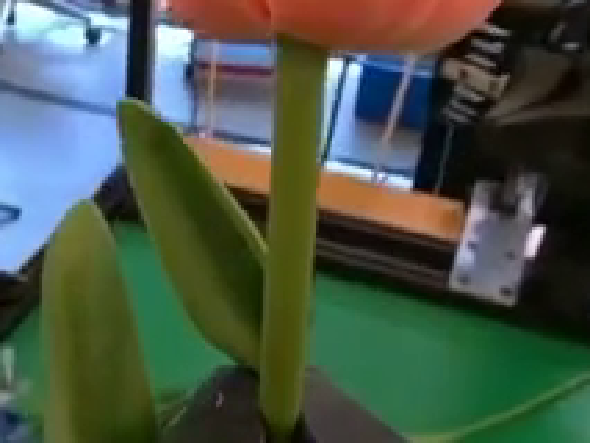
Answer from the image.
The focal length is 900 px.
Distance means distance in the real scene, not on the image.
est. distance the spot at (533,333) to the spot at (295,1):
633 millimetres
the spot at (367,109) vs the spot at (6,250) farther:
the spot at (367,109)
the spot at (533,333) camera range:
682 millimetres
